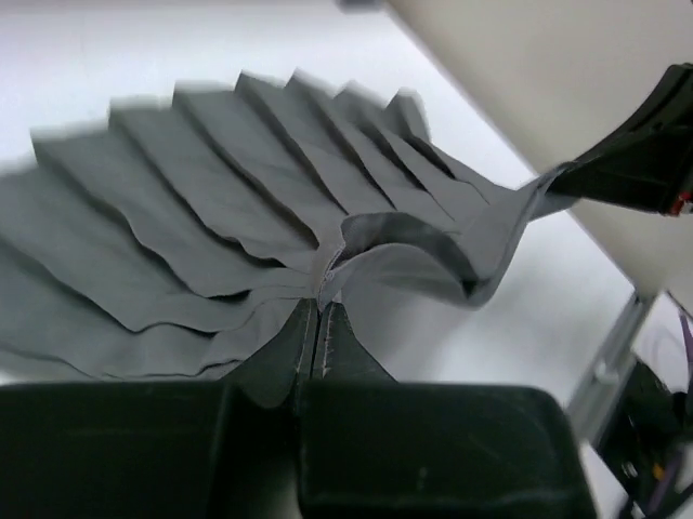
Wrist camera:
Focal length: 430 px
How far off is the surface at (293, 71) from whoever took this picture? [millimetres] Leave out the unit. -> 572
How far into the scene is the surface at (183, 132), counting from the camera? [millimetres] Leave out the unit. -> 426
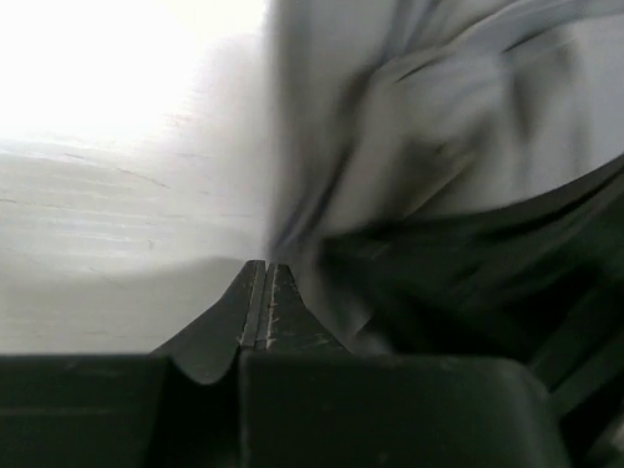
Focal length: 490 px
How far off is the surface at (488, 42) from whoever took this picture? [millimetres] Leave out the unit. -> 197
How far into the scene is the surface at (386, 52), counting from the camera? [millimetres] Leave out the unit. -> 178
